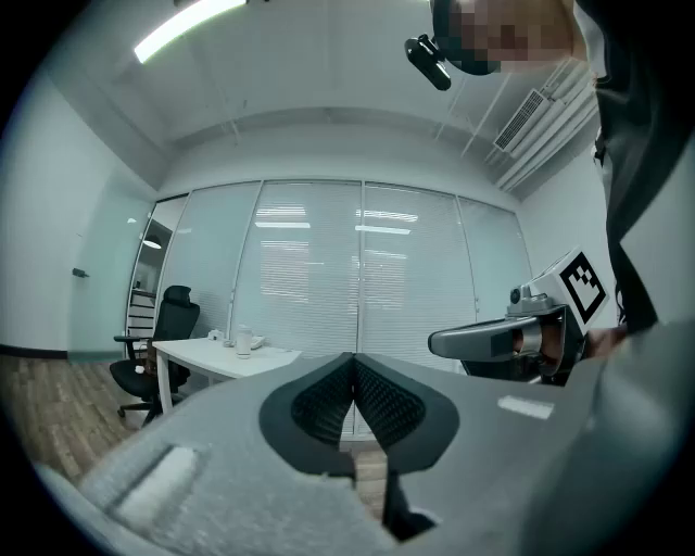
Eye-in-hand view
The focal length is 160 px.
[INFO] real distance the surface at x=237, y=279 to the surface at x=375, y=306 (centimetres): 120
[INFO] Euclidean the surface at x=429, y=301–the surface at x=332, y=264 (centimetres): 87
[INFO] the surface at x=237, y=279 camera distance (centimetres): 127
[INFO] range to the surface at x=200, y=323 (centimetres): 117
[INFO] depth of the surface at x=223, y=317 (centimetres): 119
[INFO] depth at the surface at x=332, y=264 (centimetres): 134
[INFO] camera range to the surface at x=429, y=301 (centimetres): 129
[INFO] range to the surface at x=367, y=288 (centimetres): 130
